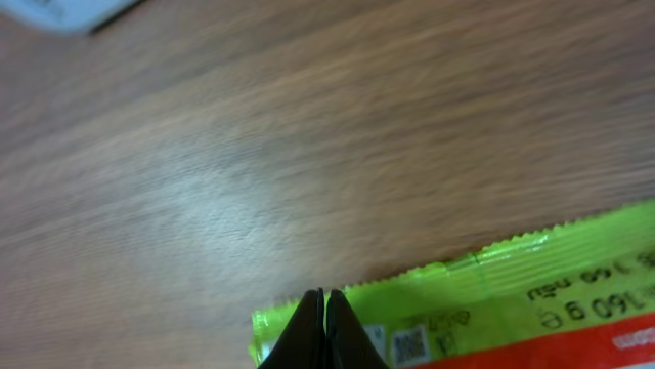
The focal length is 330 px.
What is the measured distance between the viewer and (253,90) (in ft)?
0.427

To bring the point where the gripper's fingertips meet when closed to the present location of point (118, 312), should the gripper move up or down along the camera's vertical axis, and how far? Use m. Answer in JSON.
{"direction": "down", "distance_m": 0.021}

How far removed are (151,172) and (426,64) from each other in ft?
0.389

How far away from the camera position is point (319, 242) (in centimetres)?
11.8

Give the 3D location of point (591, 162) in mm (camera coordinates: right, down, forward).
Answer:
(77, -6, 95)

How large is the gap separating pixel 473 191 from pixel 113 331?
157 millimetres

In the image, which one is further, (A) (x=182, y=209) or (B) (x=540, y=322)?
(A) (x=182, y=209)

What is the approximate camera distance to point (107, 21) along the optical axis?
6.12 inches

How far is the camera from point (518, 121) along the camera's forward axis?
0.333ft

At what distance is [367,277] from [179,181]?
0.086 metres

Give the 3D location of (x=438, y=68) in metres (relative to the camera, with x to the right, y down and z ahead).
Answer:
(0.038, -0.038, 0.110)

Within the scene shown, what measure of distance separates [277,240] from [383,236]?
0.039m

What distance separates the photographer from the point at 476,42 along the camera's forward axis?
10.7 centimetres

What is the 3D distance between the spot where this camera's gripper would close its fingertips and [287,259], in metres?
0.031

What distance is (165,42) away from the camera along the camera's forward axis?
14.5cm

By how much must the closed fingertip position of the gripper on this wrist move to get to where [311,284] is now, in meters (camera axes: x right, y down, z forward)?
(-0.004, 0.001, 0.023)

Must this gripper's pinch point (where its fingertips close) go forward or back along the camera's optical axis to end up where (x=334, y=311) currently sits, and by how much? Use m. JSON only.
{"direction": "back", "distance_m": 0.018}

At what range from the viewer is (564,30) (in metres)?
0.099

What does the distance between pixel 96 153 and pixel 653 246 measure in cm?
20.7

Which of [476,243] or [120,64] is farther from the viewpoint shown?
[120,64]

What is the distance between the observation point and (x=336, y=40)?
0.121 meters

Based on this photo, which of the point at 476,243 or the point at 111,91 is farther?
the point at 111,91

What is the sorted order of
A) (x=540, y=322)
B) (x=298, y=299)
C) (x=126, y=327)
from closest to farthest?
1. (x=540, y=322)
2. (x=298, y=299)
3. (x=126, y=327)

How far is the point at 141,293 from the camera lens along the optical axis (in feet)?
0.460

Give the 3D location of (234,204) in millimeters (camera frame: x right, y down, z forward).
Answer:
(-35, 8, 129)

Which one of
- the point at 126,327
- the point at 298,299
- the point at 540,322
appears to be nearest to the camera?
the point at 540,322

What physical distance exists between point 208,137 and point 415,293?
98 millimetres
